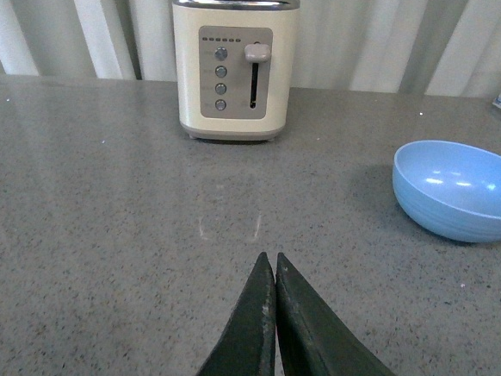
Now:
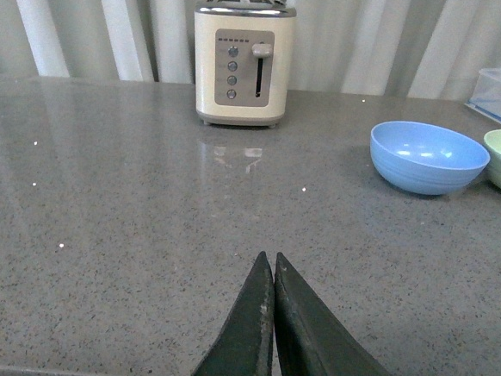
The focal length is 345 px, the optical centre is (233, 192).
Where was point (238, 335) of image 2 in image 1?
on the gripper
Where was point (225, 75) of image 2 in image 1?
[212, 82]
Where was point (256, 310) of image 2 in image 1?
on the gripper
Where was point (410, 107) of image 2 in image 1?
[429, 108]
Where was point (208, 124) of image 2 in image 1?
[195, 138]
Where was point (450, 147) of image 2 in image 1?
[493, 175]
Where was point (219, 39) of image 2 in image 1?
[203, 38]
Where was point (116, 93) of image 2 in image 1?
[91, 95]
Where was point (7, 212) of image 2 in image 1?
out of view
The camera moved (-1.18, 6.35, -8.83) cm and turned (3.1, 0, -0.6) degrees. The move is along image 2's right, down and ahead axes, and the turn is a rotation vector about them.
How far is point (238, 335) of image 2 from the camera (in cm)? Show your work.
Same point in image 1: it moves with the camera, so can't triangulate
Depth ≈ 6.7 cm
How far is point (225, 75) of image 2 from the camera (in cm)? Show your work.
Same point in image 1: (212, 82)
Lens distortion: small
Corrected for the turn = (212, 82) rotated by (-3.1, 0, 0.6) degrees = (213, 102)
Parallax in y = 102 - 75 = 27 px
Pixels from centre = 102 - 192 = -90 px
Depth = (focal length × move down - pixels from centre × move ahead) / parallax = (345 × 6.35 - (-90) × (-8.83)) / 27 = (2190.75 - 794.7) / 27 = 1396.05 / 27 = 51.7 cm
